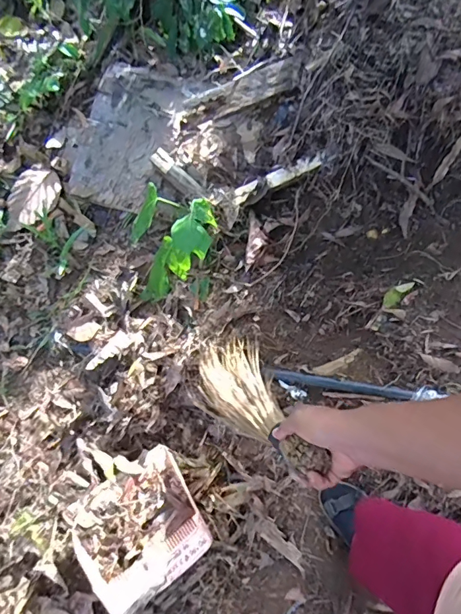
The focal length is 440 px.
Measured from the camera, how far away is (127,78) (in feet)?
4.794

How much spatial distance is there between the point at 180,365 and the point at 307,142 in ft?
2.389

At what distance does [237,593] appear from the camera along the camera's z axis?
103.0cm

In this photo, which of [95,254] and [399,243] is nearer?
[399,243]

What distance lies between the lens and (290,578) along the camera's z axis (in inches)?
40.72

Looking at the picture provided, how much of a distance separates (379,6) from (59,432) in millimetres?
1400

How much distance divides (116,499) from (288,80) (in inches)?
46.77

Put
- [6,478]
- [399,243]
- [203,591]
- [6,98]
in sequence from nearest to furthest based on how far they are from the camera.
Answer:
[203,591]
[6,478]
[399,243]
[6,98]

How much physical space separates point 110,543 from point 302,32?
58.73 inches

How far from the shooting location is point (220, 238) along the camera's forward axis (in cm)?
128.6

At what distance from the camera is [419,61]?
1133 mm

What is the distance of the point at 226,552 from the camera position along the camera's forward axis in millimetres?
1047

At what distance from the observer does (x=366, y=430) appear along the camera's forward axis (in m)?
0.449

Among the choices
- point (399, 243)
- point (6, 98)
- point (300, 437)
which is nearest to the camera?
point (300, 437)

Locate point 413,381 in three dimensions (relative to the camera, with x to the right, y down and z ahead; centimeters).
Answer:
(45.4, 18.5, 110.0)

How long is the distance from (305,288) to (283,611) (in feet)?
2.580

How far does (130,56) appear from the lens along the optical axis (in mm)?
1521

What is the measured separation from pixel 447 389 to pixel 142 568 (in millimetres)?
803

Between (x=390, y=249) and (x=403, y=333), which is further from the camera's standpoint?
(x=390, y=249)

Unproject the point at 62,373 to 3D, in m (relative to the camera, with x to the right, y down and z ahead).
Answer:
(-0.480, 0.190, 1.265)

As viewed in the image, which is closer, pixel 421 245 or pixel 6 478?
pixel 6 478

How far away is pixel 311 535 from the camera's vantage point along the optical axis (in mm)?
1043

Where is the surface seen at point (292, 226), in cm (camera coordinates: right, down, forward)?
(18.5, -24.1, 132.7)
